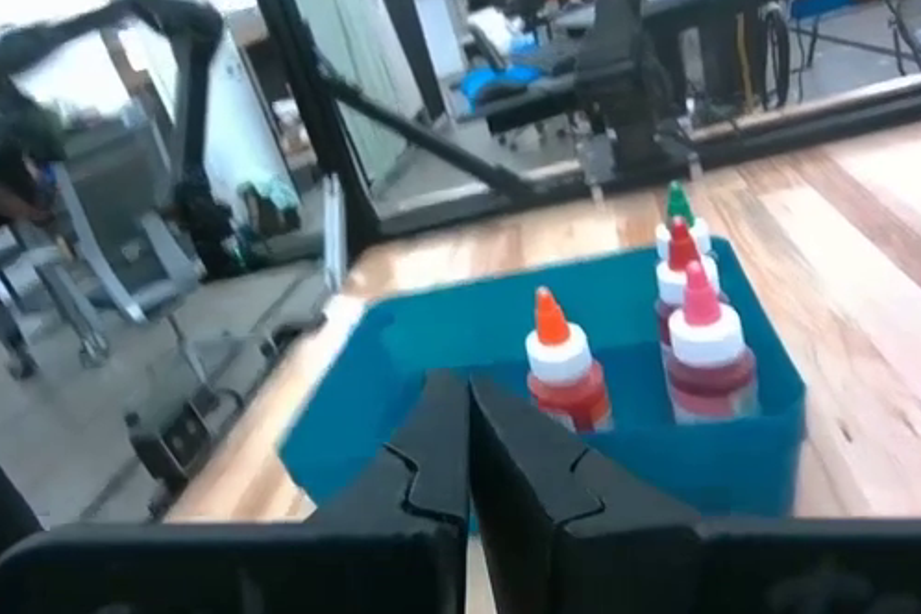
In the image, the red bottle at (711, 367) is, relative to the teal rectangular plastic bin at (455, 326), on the right.
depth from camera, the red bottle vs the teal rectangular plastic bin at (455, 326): closer
